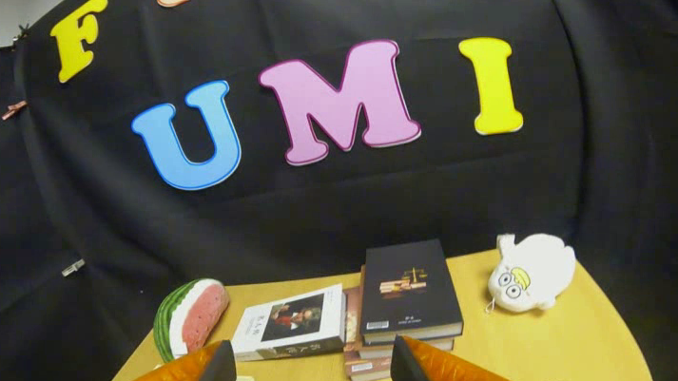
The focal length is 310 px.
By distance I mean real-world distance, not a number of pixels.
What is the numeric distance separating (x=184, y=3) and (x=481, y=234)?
1.216 m

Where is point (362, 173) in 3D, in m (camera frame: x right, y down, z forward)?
(0.066, -0.055, 0.860)

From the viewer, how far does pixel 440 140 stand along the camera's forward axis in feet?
2.678

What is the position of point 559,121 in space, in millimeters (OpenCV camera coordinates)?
(685, -268, 770)

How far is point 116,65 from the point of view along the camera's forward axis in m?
0.734

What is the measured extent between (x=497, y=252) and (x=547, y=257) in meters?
0.237

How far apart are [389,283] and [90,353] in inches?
44.57

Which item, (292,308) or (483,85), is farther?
(483,85)

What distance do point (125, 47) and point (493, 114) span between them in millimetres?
1120

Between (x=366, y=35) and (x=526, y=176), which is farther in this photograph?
(x=526, y=176)

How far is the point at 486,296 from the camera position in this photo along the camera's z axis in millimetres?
599

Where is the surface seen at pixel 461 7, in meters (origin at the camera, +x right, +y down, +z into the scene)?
(0.349, -0.594, 0.673)

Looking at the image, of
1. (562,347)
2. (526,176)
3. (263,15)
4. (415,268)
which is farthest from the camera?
(526,176)

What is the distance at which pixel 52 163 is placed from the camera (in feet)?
2.596

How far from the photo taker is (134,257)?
3.127ft

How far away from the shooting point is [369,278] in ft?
1.979

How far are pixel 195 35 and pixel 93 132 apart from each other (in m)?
0.521

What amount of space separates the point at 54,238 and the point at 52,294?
0.251 meters

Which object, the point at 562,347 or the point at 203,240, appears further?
the point at 203,240

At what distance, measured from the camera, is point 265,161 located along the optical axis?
0.855 m

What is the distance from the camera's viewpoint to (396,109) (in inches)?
31.21

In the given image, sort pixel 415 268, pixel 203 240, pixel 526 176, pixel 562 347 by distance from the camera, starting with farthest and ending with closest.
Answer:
1. pixel 203 240
2. pixel 526 176
3. pixel 415 268
4. pixel 562 347

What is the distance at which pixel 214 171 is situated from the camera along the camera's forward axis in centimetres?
87.0
